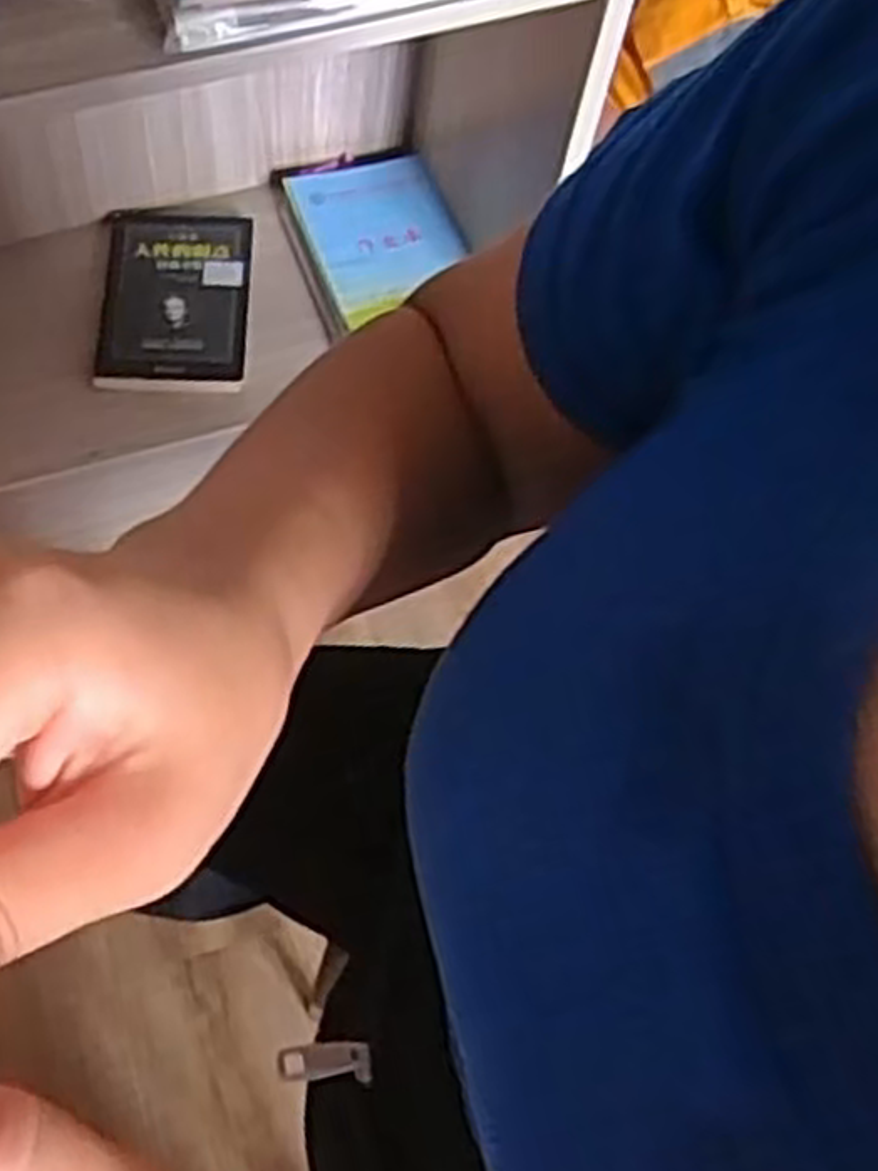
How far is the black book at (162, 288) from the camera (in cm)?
120.9
